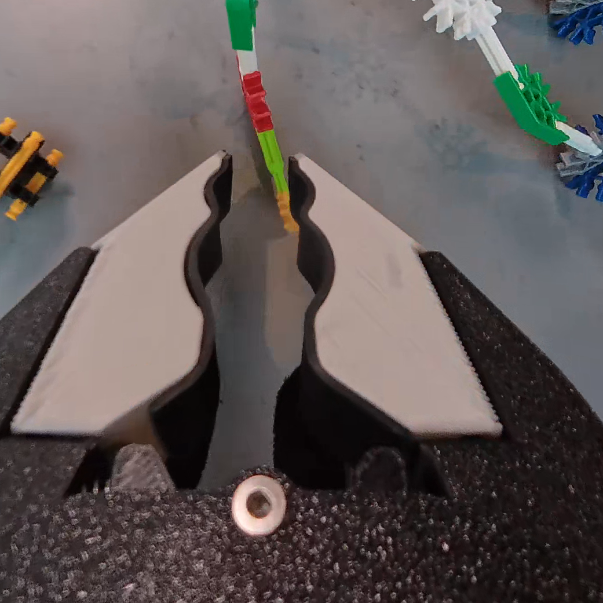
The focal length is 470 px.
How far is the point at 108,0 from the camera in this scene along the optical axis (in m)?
0.153

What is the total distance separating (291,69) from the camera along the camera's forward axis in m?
0.175

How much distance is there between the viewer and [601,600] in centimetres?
5.6

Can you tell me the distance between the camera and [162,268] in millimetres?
90

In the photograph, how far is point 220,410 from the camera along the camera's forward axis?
0.539 feet

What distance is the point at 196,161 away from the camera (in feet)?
0.534

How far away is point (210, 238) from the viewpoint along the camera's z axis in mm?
102

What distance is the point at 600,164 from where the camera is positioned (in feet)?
0.631

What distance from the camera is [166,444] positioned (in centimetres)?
7.4
